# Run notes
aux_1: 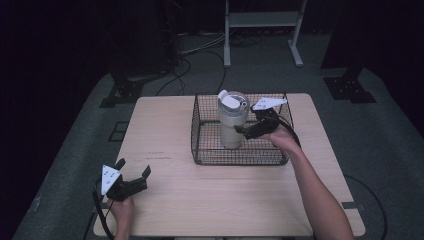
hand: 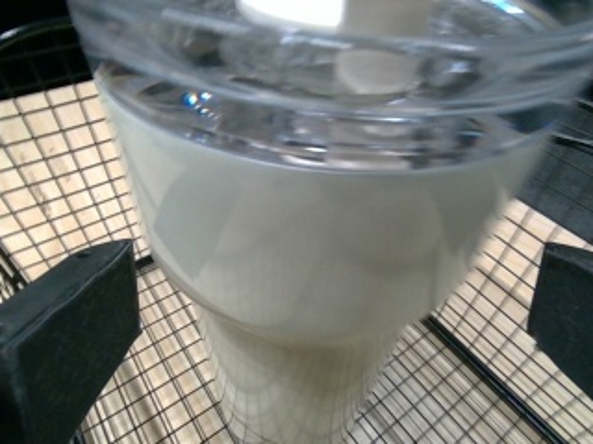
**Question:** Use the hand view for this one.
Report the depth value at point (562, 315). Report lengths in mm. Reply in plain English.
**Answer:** From where the picture was taken, point (562, 315) is about 81 mm away.

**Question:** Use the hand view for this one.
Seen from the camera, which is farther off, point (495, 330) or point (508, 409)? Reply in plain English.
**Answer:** Between point (508, 409) and point (495, 330), the one that lies farther from the camera is point (495, 330).

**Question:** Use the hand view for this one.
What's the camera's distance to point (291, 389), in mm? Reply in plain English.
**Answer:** The camera depth at point (291, 389) is 126 mm.

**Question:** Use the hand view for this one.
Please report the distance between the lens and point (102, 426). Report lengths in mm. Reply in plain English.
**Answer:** Point (102, 426) appears at a camera distance of 211 mm.

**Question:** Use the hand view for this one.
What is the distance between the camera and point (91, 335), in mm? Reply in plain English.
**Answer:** The z-distance from the camera to point (91, 335) is 71 mm.

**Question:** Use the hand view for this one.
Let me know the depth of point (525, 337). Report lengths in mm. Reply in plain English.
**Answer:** The distance between the lens and point (525, 337) is 263 mm.

